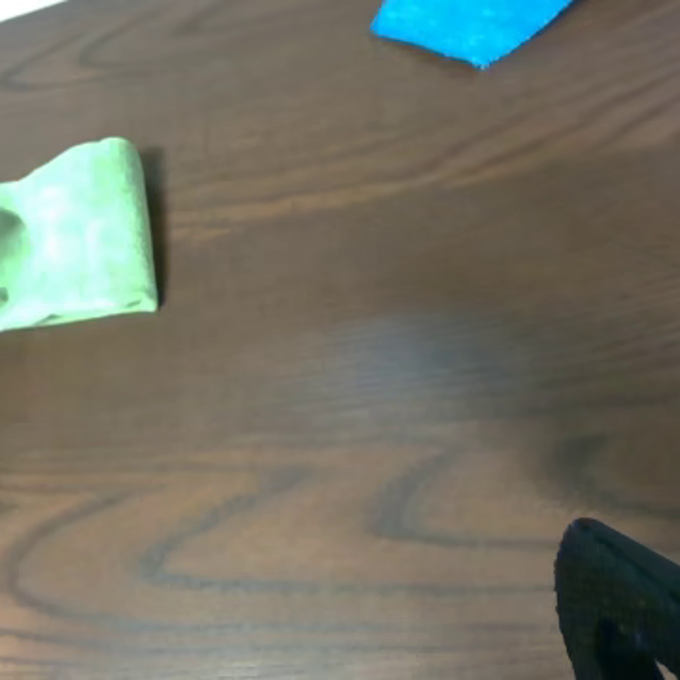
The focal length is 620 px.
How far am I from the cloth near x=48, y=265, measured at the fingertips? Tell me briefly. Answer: Roughly 38.0 cm.
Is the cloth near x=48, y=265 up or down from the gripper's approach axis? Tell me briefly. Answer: It's down in the gripper's frame.
